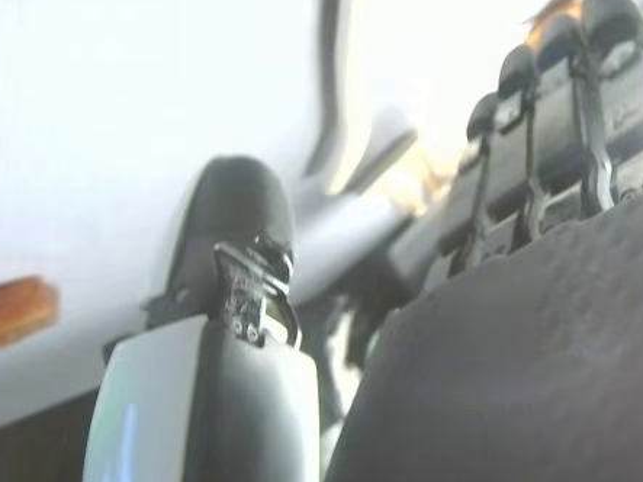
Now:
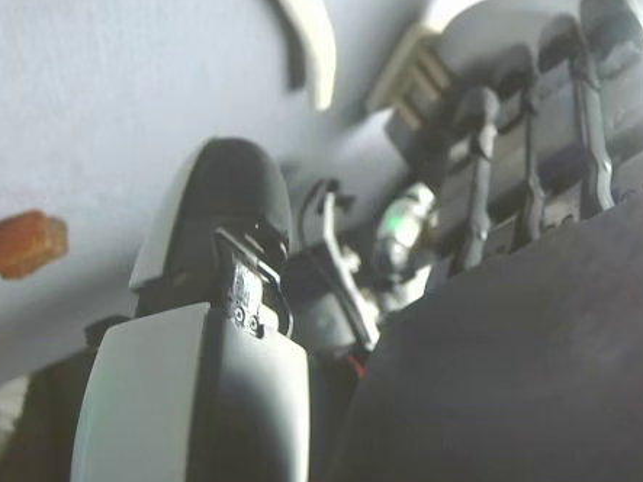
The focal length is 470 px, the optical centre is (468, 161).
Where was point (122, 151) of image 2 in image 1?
[142, 222]
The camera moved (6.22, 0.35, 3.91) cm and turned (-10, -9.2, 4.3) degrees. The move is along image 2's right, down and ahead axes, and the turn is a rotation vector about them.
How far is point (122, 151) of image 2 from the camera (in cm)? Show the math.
In image 1: (142, 222)
Lens distortion: small
Without the rotation = (142, 222) rotated by (10, 9.2, -4.3) degrees = (248, 157)
Disparity in x = 248 − 122 = 126 px
Pixels from centre = 248 − 468 = -220 px
Depth = (focal length × move right − pixels from centre × move ahead) / disparity = (470 × 6.22 − (-220) × 3.91) / 126 = (2923.4 − (-860.2)) / 126 = 3783.6 / 126 = 30.0 cm
